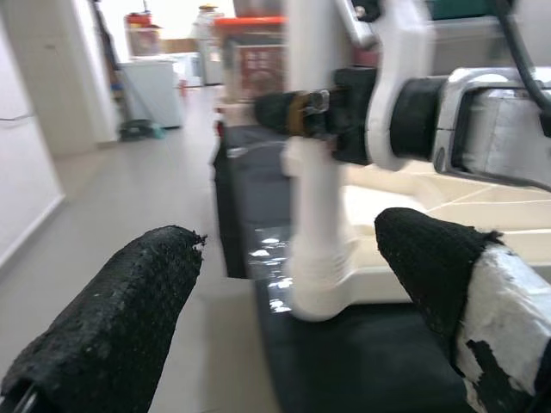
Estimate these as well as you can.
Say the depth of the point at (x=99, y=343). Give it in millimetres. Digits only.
61
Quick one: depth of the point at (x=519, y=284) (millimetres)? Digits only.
61
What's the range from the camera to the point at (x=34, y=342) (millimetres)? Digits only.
62
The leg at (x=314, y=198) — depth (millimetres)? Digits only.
265
